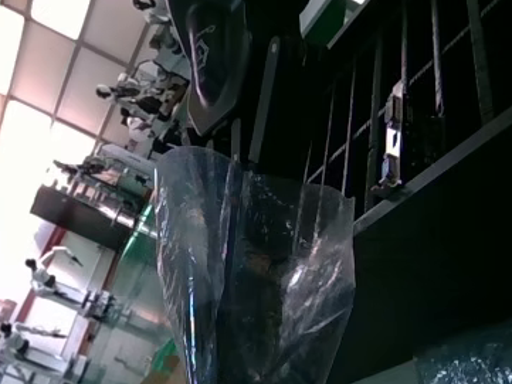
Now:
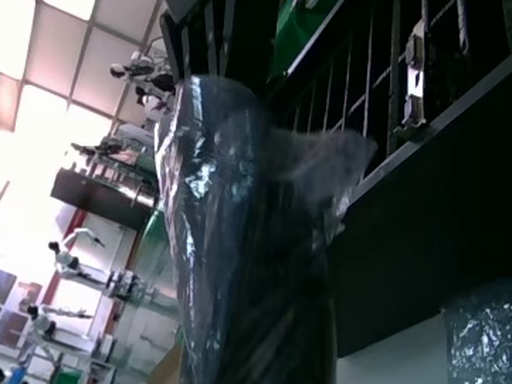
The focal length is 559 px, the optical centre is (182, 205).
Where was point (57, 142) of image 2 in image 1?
[39, 159]
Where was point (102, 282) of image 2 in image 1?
[78, 302]
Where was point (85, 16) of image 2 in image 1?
[74, 35]
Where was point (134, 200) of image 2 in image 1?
[113, 220]
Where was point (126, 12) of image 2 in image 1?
[115, 33]
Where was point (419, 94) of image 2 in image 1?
[396, 154]
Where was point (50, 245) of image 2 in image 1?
[27, 262]
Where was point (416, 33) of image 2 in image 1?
[395, 93]
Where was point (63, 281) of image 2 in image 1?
[38, 299]
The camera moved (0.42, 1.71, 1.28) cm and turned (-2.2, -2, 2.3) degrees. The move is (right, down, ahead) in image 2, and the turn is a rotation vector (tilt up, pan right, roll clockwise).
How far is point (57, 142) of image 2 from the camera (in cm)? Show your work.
Match in image 1: (39, 159)
Lens distortion: small
With the camera's turn undone = (39, 159) rotated by (2.2, 2, -2.3) degrees = (57, 143)
Shift in y = 143 - 142 = 1 px, too small to triangulate
Depth ≈ 912.5 cm
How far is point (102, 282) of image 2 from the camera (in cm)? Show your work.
Match in image 1: (78, 302)
Lens distortion: small
With the camera's turn undone = (78, 302) rotated by (2.2, 2, -2.3) degrees = (102, 283)
Shift in y = 283 - 282 = 1 px, too small to triangulate
Depth ≈ 794.1 cm
